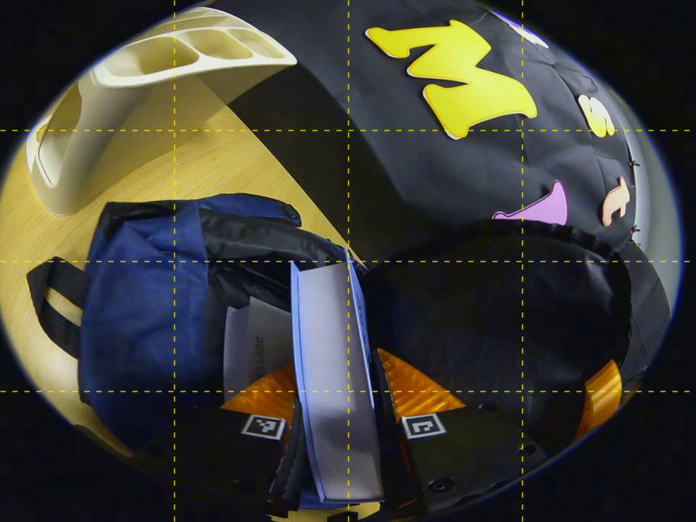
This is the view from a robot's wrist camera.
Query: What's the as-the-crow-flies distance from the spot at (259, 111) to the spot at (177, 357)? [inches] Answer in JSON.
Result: {"value_in": 18.0}
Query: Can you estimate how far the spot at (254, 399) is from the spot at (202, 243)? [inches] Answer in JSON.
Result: {"value_in": 5.6}
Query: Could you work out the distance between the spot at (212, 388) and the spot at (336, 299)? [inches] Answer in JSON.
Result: {"value_in": 5.5}
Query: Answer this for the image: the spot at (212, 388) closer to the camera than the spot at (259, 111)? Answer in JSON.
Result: {"value": true}
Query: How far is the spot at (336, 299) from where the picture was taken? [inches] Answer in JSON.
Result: {"value_in": 5.4}
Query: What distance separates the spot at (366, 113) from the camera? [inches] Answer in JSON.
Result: {"value_in": 13.6}
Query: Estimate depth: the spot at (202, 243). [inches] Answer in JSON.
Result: {"value_in": 6.4}
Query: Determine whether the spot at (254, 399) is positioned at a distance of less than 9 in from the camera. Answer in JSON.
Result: {"value": true}
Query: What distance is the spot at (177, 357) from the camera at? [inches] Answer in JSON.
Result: {"value_in": 5.0}
